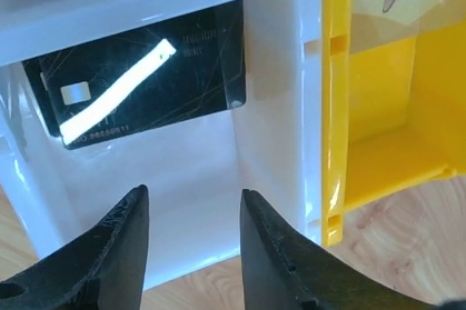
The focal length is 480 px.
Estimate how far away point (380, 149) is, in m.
0.308
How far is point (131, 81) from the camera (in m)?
0.202
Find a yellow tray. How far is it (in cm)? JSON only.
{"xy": [433, 93], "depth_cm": 28.5}
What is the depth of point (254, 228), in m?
0.111
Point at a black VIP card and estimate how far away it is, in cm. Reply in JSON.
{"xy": [151, 77], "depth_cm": 20.3}
